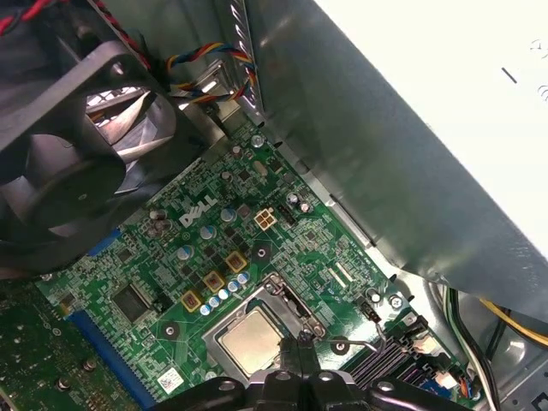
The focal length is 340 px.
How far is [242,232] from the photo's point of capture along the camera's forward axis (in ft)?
0.704

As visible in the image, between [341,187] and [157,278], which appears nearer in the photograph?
[341,187]

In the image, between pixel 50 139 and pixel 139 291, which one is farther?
pixel 139 291

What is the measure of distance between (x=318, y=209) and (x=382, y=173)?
99 millimetres

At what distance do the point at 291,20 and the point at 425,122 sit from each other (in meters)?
0.047

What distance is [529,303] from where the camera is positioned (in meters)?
0.092

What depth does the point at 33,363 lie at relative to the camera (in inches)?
6.29

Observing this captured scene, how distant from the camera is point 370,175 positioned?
0.129 meters

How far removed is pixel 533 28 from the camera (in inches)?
2.88

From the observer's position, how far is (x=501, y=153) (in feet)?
0.236

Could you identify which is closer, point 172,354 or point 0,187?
point 0,187

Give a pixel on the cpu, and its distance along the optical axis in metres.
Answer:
[249,337], 0.205 metres

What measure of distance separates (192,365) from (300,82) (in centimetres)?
17.9

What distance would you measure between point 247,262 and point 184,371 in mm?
79

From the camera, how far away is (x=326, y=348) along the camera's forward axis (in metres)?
0.210

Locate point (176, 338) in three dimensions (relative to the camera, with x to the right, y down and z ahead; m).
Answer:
(-0.061, 0.081, 0.212)

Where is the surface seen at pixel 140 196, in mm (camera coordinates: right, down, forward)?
(-65, -6, 164)

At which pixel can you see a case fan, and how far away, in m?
[63, 163], 0.102 m

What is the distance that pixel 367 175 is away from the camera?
0.434 ft
